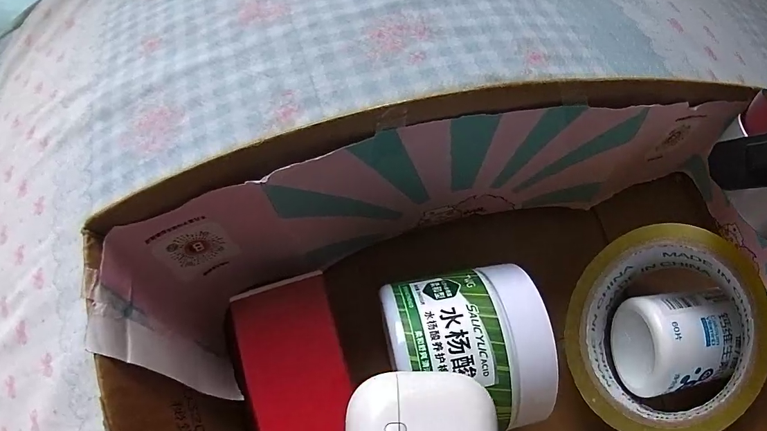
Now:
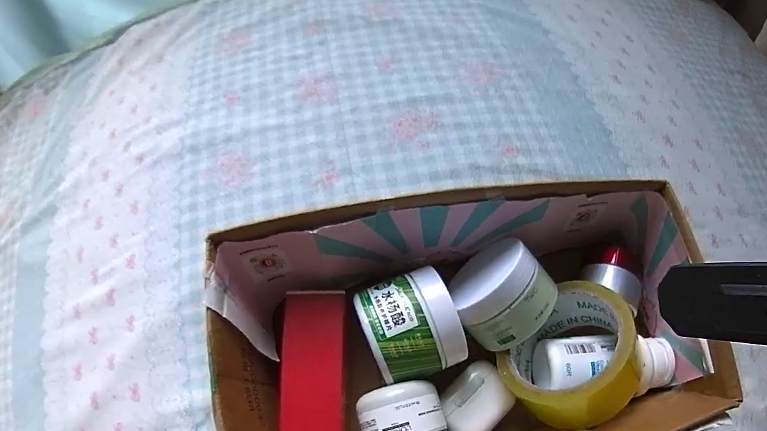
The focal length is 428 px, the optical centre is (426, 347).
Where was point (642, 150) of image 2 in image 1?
[688, 62]
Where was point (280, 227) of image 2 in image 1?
[205, 183]
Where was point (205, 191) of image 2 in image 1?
[120, 164]
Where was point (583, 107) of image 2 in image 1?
[611, 10]
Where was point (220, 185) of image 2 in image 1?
[139, 151]
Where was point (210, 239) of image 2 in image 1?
[89, 227]
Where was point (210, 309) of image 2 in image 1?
[100, 355]
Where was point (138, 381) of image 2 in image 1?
out of view
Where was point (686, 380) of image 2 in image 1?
out of view
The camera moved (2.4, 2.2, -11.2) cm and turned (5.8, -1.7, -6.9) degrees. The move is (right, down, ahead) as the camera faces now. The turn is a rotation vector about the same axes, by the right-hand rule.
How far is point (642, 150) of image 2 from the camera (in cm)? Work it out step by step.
In image 1: (688, 62)
Lens distortion: too large to triangulate
Depth by eye: about 36.8 cm
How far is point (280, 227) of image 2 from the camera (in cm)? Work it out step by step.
In image 1: (205, 183)
Lens distortion: too large to triangulate
Depth by eye: about 23.4 cm
